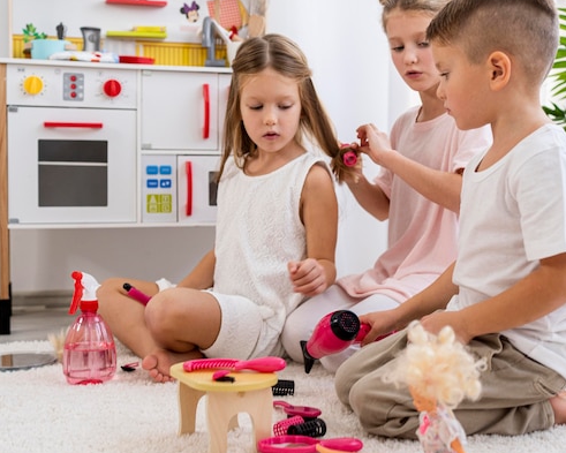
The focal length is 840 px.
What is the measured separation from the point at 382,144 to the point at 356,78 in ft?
3.45

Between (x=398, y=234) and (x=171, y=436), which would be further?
(x=398, y=234)

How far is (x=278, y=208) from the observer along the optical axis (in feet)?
5.75

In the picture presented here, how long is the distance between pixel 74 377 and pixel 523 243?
0.88m

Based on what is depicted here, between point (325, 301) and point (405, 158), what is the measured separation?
0.34m

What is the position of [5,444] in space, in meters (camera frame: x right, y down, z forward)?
(-0.39, 0.30, 1.19)

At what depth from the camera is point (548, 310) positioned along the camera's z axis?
3.66ft

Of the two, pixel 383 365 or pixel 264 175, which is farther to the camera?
pixel 264 175

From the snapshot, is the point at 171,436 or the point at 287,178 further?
the point at 287,178

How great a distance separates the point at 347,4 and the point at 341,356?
1.42 meters

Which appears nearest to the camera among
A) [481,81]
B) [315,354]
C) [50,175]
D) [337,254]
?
[481,81]

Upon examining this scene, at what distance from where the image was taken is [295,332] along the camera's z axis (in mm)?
1674

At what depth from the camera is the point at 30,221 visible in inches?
89.5

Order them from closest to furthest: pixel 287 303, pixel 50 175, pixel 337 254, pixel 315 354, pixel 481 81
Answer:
pixel 481 81 → pixel 315 354 → pixel 287 303 → pixel 50 175 → pixel 337 254

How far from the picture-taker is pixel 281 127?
173cm

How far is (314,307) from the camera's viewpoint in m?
1.70

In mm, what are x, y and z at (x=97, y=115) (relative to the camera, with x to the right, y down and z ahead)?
(-505, -302, 2284)

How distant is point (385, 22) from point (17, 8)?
138cm

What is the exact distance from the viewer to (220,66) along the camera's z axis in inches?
100

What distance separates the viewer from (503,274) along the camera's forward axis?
1167 millimetres

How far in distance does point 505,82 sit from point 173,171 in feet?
4.40

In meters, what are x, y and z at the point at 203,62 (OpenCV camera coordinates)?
(-0.26, -0.53, 2.70)

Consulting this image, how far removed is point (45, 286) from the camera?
8.88 ft
